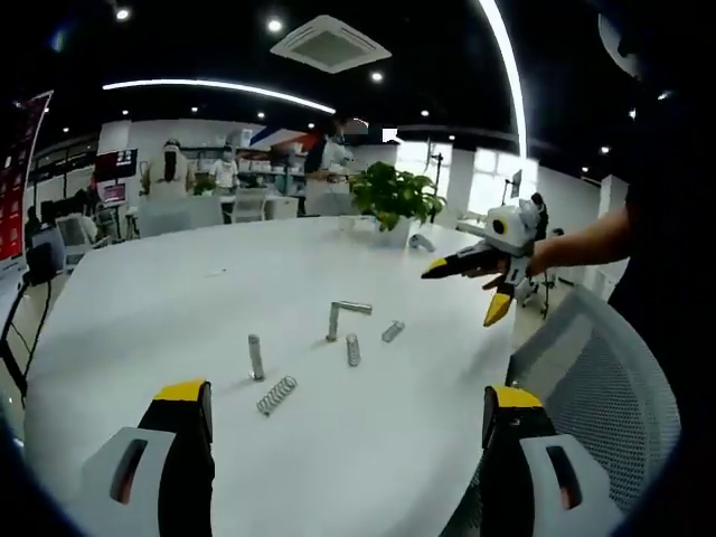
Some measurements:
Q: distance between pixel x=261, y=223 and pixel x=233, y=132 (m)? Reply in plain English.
Going straight from pixel x=261, y=223 to pixel x=233, y=132 covers 4.526 m.
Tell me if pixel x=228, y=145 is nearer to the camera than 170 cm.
Nope
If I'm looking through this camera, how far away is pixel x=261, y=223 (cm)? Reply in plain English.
From the lens, pixel x=261, y=223 is about 115.2 cm away.
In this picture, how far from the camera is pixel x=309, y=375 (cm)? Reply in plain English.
Looking through the camera, pixel x=309, y=375 is about 25.5 cm away.
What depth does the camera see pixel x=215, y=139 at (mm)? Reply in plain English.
The range from the camera to pixel x=215, y=139 is 3743 mm.
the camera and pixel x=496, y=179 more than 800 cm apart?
Nope
